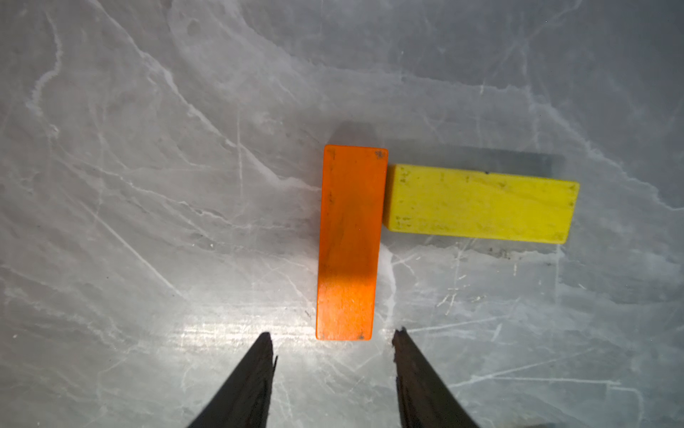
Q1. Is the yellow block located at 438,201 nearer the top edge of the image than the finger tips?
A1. yes

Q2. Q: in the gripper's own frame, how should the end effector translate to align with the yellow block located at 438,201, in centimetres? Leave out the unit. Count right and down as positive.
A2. 4.7, -4.1

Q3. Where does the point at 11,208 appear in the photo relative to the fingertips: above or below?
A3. above

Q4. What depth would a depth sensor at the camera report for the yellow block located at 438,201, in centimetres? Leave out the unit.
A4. 11.2

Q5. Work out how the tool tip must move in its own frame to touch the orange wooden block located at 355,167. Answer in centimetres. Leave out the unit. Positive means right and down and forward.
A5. 0.8, -5.6, 4.1

